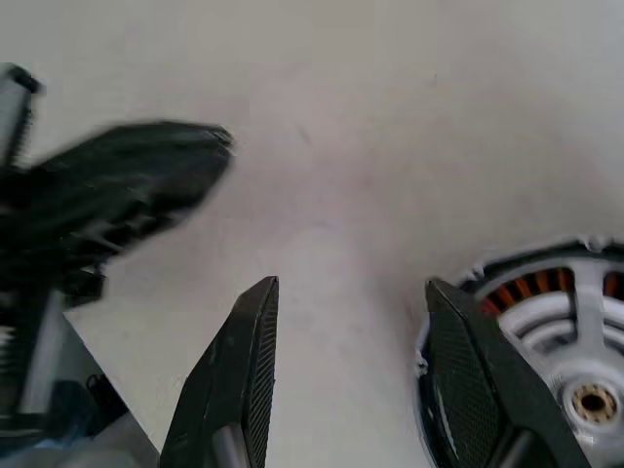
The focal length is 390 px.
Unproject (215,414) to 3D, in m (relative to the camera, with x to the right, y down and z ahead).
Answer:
(-0.015, 0.029, 0.060)

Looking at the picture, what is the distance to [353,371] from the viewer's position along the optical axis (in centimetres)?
16.0

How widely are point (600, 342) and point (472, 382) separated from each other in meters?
0.08

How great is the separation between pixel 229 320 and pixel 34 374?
3.19 inches

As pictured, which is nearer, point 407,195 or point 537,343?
point 537,343

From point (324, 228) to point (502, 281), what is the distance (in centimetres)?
7.9

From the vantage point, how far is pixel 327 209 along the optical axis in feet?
0.60

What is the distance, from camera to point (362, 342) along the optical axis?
0.16 m

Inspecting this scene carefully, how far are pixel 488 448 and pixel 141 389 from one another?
0.17m

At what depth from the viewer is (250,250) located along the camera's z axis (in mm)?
185

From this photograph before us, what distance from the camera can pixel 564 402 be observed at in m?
0.12

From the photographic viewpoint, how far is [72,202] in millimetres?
111

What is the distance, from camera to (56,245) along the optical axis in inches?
4.53

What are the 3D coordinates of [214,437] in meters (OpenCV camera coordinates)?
(-0.014, 0.031, 0.057)

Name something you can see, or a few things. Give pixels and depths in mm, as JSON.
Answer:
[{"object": "motor housing", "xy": [530, 323], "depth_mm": 130}]

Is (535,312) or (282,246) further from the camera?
(282,246)

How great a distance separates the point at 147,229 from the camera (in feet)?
0.41

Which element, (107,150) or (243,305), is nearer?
(243,305)
